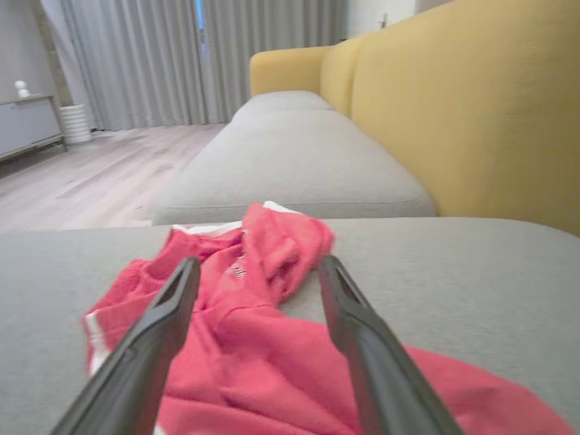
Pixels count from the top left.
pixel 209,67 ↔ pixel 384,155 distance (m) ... 3.132
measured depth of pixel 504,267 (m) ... 0.306
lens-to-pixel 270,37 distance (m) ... 3.203
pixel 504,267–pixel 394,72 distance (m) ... 0.768
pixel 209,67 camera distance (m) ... 3.292
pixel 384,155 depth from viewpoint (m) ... 0.765
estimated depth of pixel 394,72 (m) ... 0.915
